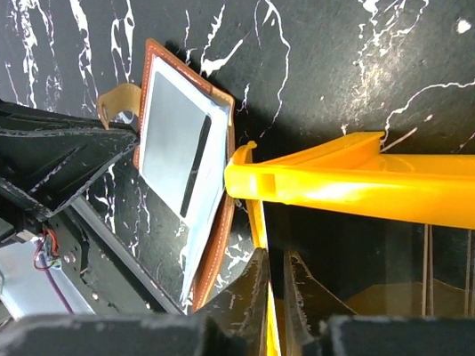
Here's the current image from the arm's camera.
Projected onto the approach axis, the distance from the fingertips to the brown card holder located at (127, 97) comes to 13.6 cm.
Taken left-right from the claw, the brown card holder is located 10.5 cm to the left.
